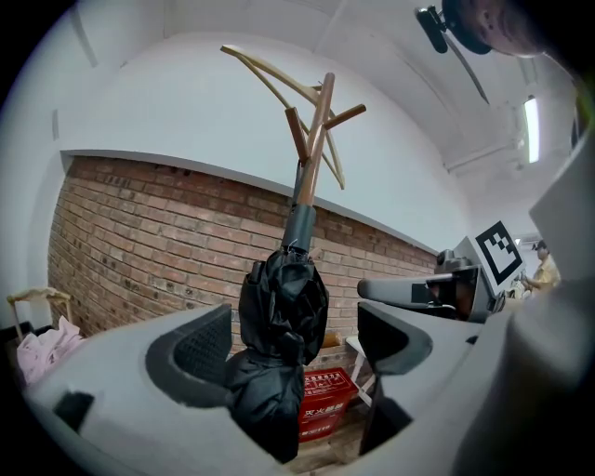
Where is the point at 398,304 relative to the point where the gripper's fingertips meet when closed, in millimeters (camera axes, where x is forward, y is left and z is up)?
(5, -92, -14)

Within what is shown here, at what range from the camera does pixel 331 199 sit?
0.594 metres

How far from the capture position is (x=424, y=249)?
96.5 centimetres

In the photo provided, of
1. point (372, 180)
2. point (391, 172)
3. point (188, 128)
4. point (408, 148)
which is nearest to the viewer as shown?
point (188, 128)

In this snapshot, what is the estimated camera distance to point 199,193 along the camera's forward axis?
542 millimetres

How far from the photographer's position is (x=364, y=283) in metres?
0.139

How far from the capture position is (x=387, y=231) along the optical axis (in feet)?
2.537

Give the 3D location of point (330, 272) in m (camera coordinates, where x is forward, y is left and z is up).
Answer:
(0.716, -0.169, -0.185)

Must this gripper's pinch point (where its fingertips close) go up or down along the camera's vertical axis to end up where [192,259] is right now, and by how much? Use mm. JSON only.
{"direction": "down", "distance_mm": 41}

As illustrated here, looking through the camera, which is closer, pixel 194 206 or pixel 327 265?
pixel 194 206

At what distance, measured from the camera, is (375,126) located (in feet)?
2.562

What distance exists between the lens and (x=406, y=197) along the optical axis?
2.632 feet

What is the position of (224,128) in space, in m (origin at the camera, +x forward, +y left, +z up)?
(0.464, 0.312, 0.462)

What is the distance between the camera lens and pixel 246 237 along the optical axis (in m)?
0.597

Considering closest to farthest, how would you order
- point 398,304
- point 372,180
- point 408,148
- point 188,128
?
1. point 398,304
2. point 188,128
3. point 372,180
4. point 408,148

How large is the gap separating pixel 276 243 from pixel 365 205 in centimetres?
47.8

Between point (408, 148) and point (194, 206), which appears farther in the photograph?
point (408, 148)

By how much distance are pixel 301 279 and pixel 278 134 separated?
2.150 ft

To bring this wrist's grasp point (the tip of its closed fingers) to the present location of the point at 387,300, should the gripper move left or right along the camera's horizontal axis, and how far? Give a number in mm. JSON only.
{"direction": "right", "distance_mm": 82}

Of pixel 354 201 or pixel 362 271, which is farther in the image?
pixel 362 271

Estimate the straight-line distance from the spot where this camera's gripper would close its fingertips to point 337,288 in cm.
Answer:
68.2

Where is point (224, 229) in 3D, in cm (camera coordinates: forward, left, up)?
(56.8, 32.1, 3.8)

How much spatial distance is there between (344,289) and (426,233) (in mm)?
815

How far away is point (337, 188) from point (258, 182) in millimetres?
350

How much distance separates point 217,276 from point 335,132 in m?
0.926

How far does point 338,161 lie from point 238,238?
1.610 feet

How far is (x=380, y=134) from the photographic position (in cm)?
78.9
